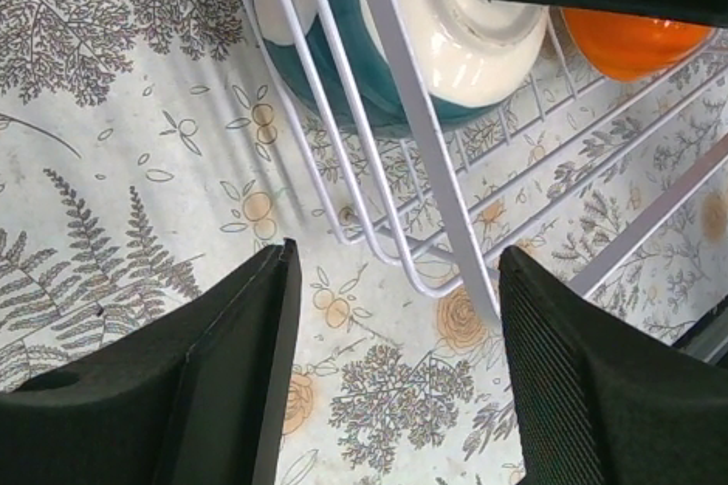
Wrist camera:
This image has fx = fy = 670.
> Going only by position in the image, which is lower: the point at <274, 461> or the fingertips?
the point at <274, 461>
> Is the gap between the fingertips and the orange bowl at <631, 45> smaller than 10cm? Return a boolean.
false
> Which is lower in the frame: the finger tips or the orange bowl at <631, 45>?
the finger tips
